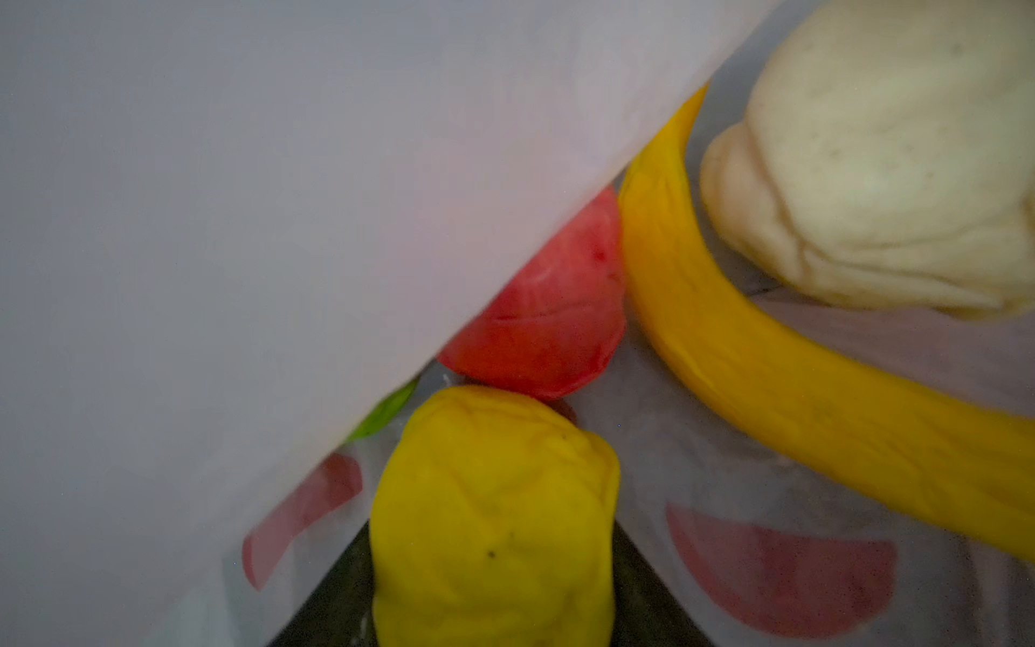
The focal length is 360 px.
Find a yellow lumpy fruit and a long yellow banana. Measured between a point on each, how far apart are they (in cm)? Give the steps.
Yellow lumpy fruit: at (497, 490), depth ≈ 7.9 cm
Long yellow banana: at (885, 419), depth ≈ 8.5 cm
Difference across the image ≈ 9.2 cm
Depth difference = 8.5 − 7.9 = 0.6 cm
Distance = √(difference across the image² + depth difference²) = √(9.2² + 0.6²) = 9.2 cm
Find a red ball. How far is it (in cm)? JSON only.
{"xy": [537, 344], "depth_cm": 10.3}
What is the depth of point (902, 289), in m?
0.089
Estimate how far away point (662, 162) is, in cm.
11.3
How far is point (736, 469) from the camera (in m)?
0.117
